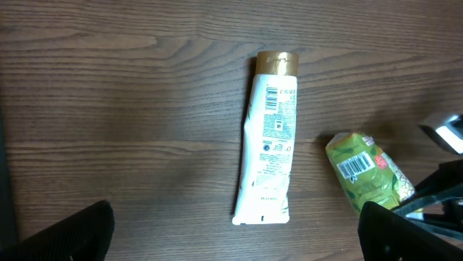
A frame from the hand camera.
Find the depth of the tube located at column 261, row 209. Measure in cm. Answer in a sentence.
From where the picture was taken, the tube located at column 261, row 209 is about 28.6 cm away.
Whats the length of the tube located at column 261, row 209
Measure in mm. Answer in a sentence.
The physical length of the tube located at column 261, row 209 comes to roughly 204 mm.
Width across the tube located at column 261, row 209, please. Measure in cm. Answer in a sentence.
To grasp the tube located at column 261, row 209, the gripper must open about 5.8 cm.
